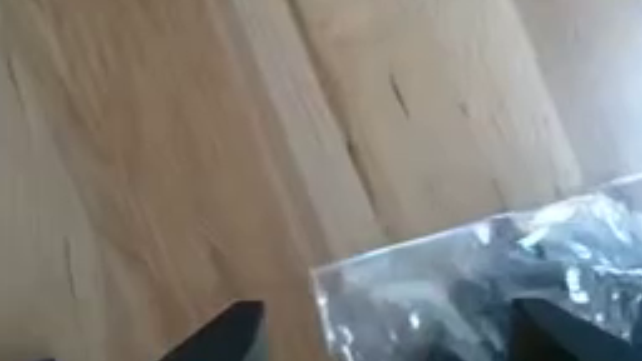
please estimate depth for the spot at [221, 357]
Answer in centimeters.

I'd say 8.4 centimeters.

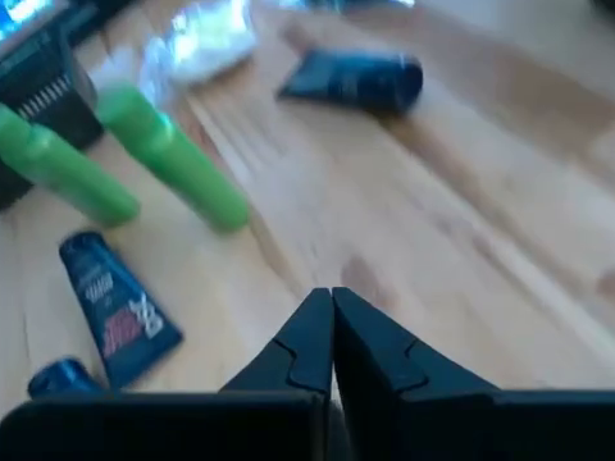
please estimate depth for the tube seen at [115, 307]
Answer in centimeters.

I'd say 23.2 centimeters.

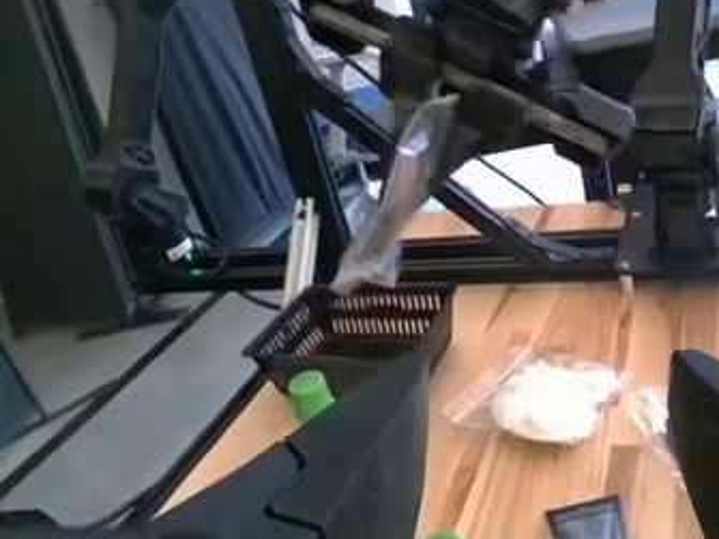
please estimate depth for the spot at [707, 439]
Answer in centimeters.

I'd say 8.4 centimeters.

